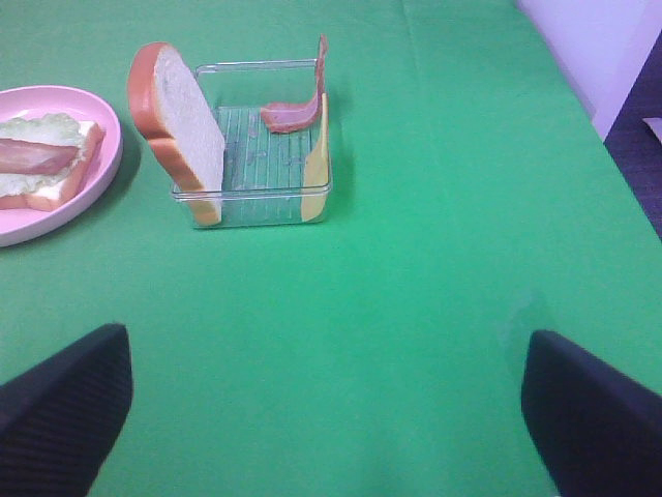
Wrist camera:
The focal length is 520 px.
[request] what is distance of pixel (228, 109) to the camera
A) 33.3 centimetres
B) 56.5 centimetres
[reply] B) 56.5 centimetres
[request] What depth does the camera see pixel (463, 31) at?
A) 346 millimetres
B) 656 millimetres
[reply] B) 656 millimetres
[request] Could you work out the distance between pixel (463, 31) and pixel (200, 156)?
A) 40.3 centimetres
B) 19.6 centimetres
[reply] A) 40.3 centimetres
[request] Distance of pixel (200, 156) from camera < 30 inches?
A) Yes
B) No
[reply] A) Yes
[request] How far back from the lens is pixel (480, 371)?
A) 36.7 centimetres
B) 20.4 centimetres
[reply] A) 36.7 centimetres
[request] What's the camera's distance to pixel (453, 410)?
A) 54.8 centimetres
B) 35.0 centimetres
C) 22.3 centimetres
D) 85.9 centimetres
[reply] B) 35.0 centimetres
